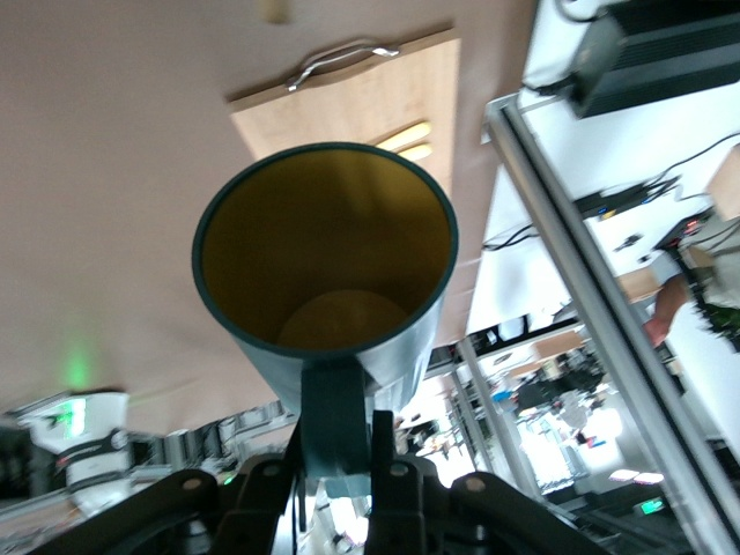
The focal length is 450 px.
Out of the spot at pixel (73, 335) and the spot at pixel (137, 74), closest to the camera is the spot at pixel (137, 74).
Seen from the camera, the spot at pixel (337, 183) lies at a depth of 165 mm.
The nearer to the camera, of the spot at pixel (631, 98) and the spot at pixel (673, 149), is the spot at pixel (631, 98).
